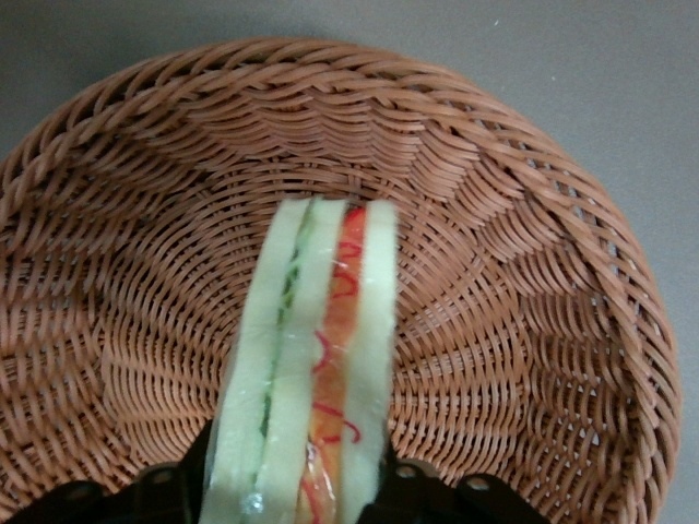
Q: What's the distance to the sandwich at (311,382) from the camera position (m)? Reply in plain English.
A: The sandwich at (311,382) sits 0.121 m from the camera.
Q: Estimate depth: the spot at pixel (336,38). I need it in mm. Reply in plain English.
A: The camera sees the spot at pixel (336,38) at a depth of 177 mm.
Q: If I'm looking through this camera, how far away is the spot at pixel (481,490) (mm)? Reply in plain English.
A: In camera coordinates, the spot at pixel (481,490) has a depth of 99 mm.
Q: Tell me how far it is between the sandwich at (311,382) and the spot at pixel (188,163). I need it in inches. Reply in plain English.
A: The sandwich at (311,382) and the spot at pixel (188,163) are 4.3 in apart.
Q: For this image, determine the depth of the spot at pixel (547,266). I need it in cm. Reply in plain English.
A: Along the camera's viewing axis, the spot at pixel (547,266) is 16.7 cm out.
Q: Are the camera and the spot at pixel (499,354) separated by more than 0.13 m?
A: Yes
